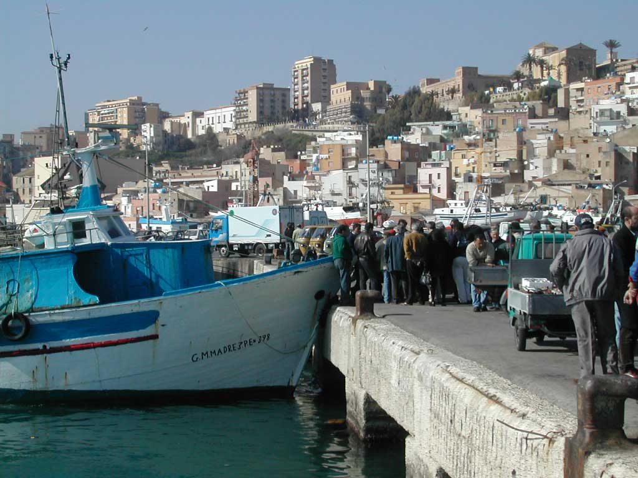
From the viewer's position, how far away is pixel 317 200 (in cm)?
7738

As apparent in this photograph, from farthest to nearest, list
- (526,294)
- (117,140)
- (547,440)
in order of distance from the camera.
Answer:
(117,140) → (526,294) → (547,440)

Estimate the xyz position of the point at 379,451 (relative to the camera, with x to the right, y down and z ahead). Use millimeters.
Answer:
(812, 2872, 11445)

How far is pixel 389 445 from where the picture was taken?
38.2 ft

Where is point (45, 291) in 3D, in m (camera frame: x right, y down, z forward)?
(-4.62, 0.89, 14.35)

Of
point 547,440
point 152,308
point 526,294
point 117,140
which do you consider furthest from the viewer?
point 117,140

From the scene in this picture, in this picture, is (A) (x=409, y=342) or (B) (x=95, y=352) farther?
(B) (x=95, y=352)

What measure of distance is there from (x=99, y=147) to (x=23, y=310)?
147 inches

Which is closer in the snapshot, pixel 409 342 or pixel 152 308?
pixel 409 342

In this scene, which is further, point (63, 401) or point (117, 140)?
point (117, 140)

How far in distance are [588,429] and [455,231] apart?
10.2 m

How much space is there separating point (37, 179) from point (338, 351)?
30089 mm

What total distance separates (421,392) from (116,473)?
14.9 feet

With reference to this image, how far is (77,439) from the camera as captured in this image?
12.4 metres

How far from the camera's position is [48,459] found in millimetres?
11414

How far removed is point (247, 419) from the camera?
13.4m

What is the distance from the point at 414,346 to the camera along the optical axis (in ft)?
30.7

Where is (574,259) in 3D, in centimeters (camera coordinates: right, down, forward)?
(226, 18, 750)

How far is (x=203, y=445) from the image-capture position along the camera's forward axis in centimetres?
1190

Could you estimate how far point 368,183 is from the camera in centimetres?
4612

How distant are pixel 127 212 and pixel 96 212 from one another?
63432 millimetres

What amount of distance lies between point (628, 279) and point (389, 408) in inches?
132

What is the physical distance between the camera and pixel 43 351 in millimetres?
14203
